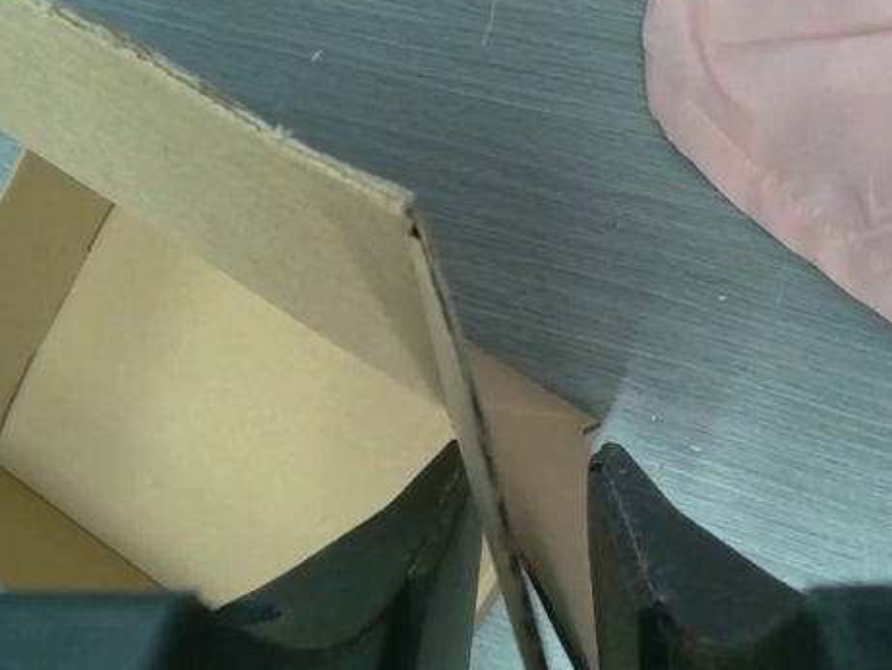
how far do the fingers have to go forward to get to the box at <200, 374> 16.3 centimetres
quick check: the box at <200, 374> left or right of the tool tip left
